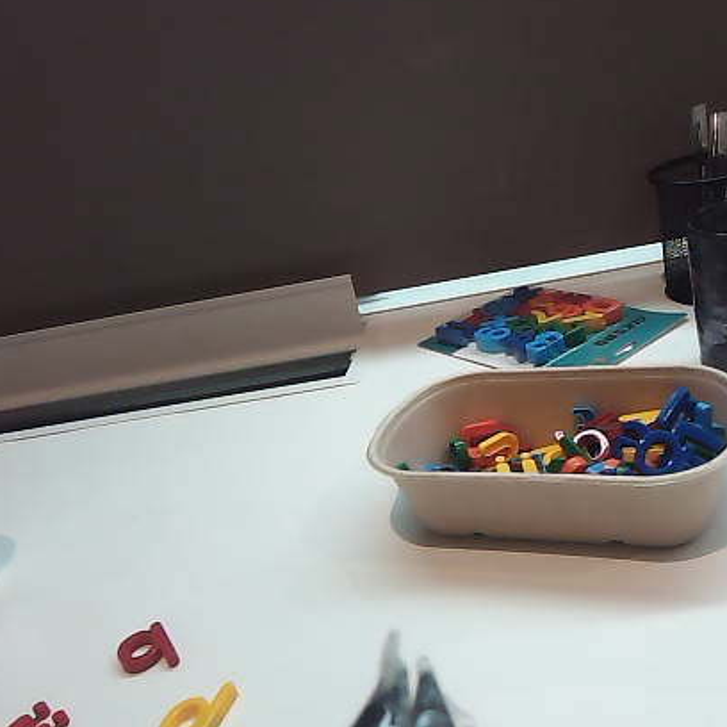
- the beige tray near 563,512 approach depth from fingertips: 0.22 m
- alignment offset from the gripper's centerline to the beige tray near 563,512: 0.04 m right, 0.17 m down
